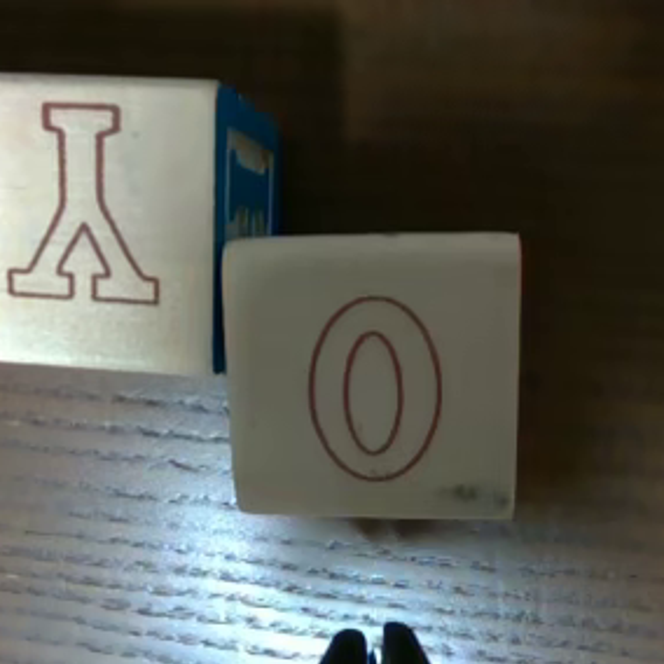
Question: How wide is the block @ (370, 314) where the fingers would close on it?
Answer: 2.9 centimeters.

